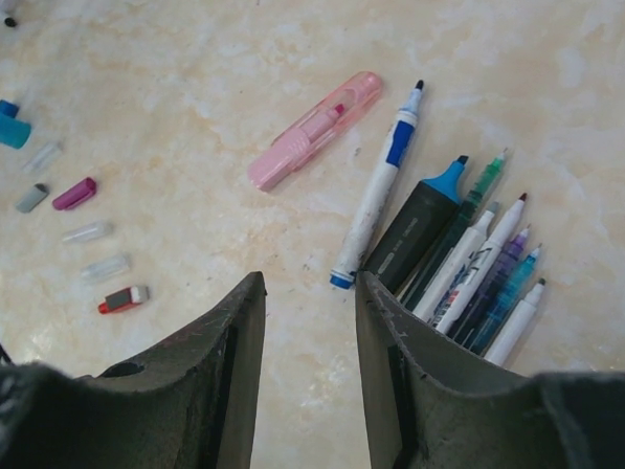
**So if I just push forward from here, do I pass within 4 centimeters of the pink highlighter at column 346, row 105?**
No

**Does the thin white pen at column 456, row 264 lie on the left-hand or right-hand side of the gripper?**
Right

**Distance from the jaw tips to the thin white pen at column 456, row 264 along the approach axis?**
~6.4 centimeters

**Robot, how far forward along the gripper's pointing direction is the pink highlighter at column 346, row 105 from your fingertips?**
~17.3 centimeters

